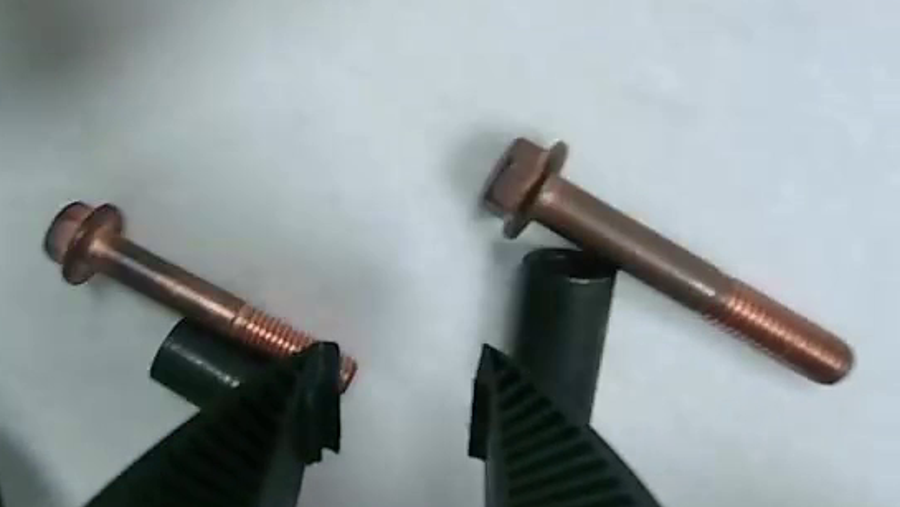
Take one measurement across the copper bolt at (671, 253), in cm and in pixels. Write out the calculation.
True size ≈ 6.3 cm
Edges: (494, 170), (796, 312)
Size in the image = √((796 − 494)² + (312 − 170)²) = 334 px
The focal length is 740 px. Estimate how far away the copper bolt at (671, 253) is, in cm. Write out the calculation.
Depth = focal length × true size / size in the image = 740 × 6.3 / 334 = 14.0 cm
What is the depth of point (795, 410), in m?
0.148
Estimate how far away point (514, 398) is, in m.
0.119
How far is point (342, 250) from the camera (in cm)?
16.0
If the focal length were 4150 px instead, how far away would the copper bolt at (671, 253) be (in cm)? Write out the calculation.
Depth = focal length × true size / size in the image = 4150 × 6.3 / 334 = 78.3 cm
